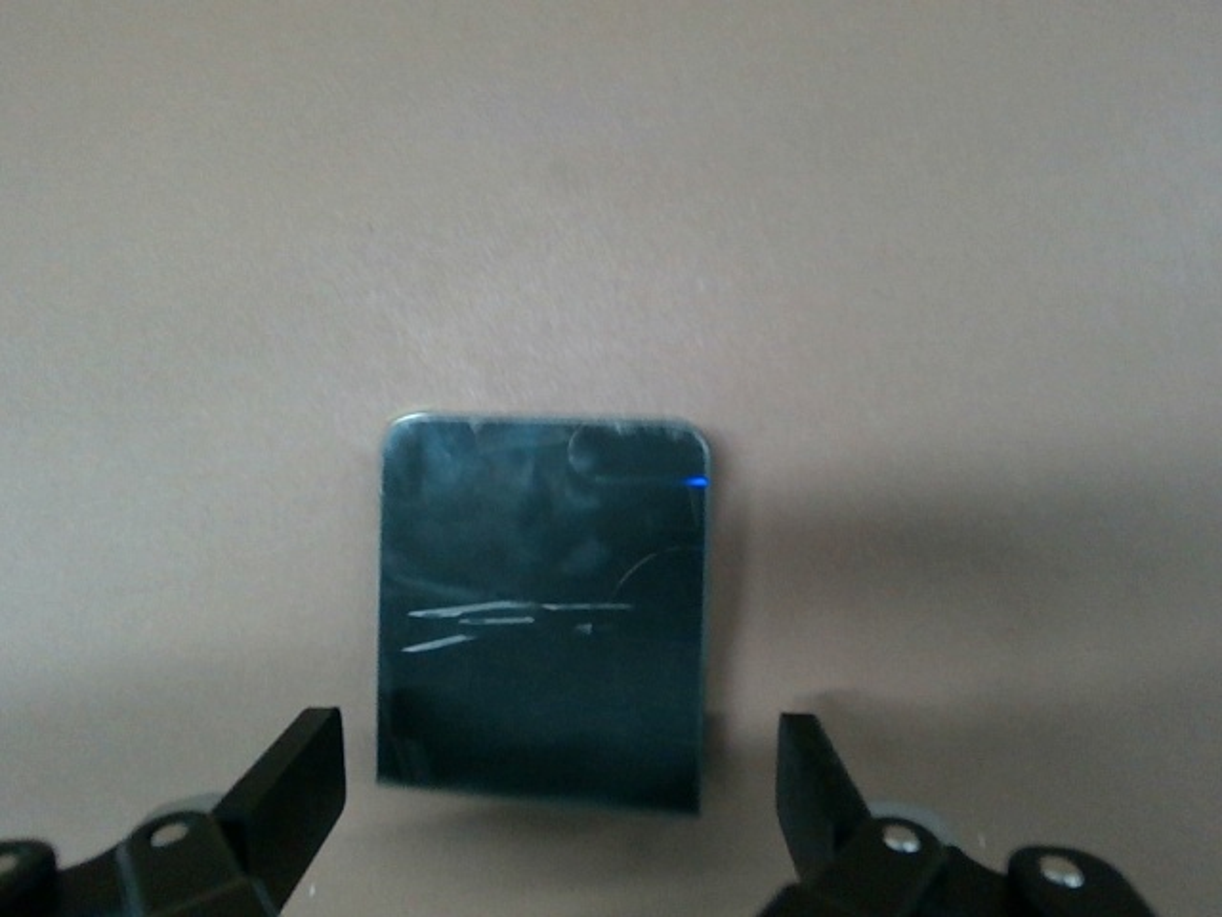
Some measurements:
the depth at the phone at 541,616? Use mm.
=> Around 164 mm.
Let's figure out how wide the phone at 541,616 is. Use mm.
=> Around 73 mm.
